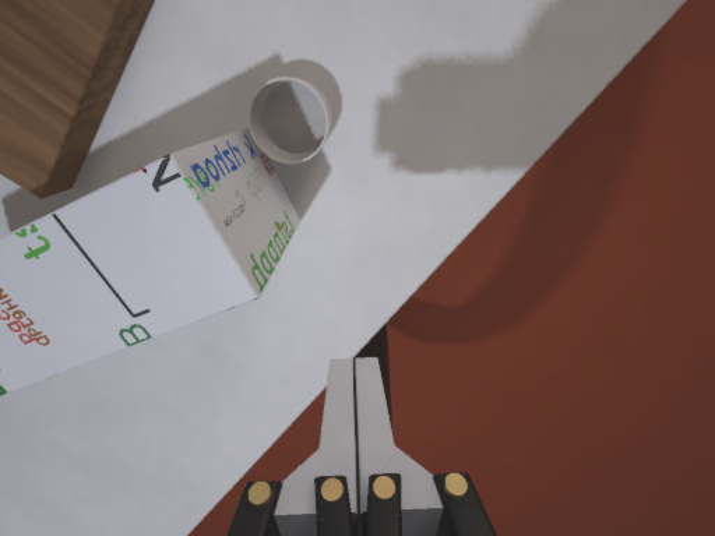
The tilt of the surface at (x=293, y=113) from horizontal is 0 deg.
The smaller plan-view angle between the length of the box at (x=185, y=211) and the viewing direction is 62 deg.
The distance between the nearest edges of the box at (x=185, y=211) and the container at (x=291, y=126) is 0.4 cm.
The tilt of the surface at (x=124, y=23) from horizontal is 90 deg.
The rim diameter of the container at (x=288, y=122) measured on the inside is 3.9 cm.
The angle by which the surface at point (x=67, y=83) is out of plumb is 90 deg.
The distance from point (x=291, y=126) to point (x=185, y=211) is 10.0 cm.
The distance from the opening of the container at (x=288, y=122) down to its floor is 2.1 cm.
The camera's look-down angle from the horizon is 65 deg.
